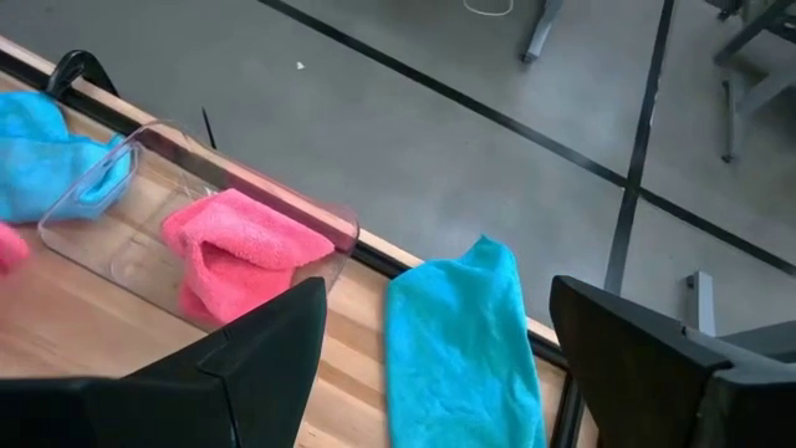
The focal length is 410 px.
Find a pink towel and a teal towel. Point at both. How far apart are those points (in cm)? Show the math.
Pink towel: pixel (241, 244), depth ≈ 44.3 cm
Teal towel: pixel (463, 381), depth ≈ 46.4 cm
Difference across the image ≈ 29.3 cm
Depth difference = 46.4 − 44.3 = 2.1 cm
Total distance = √(difference across the image² + depth difference²) = √(29.3² + 2.1²) = 29.4 cm
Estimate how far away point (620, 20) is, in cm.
255.0
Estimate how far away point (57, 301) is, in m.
0.420
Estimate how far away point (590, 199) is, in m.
1.810
